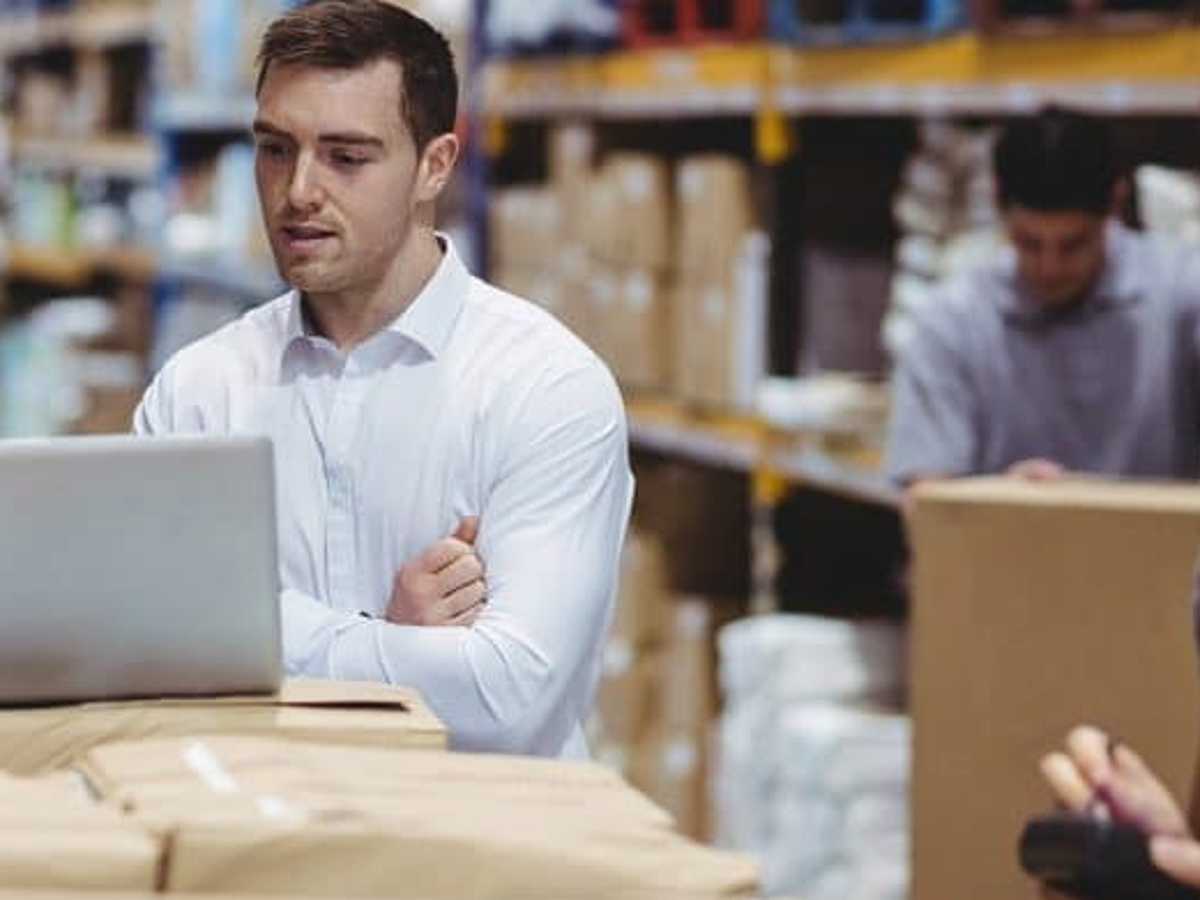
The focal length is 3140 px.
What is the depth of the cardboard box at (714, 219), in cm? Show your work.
Endpoints: (714, 155), (714, 282)
Real size: about 28.4 cm
Apparent size = 282 - 155 = 127 px
Depth = focal length * real size / apparent size = 3140 * 28.4 / 127 = 702.2 cm
